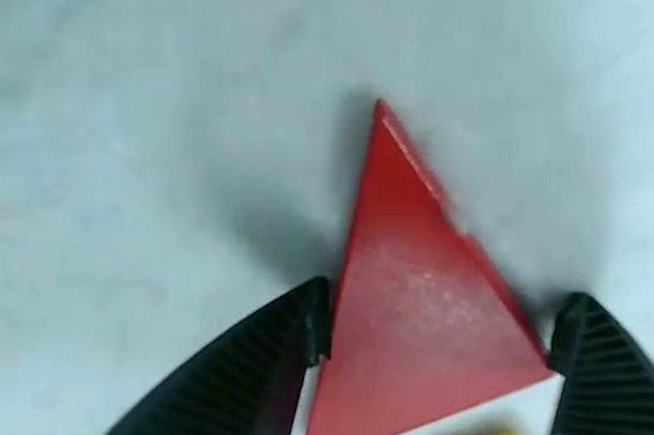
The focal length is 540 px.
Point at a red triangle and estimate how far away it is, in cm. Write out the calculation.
Position in the image: (432, 341)
Opposite edges: (340, 283), (525, 322)
Span in the image = √((525 − 340)² + (322 − 283)²) = 189 px
Physical span ≈ 4.3 cm
Depth = focal length × physical span / span in the image = 540 × 4.3 / 189 = 12.3 cm
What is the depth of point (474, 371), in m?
0.131
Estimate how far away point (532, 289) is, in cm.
12.2
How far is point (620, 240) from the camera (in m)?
0.114
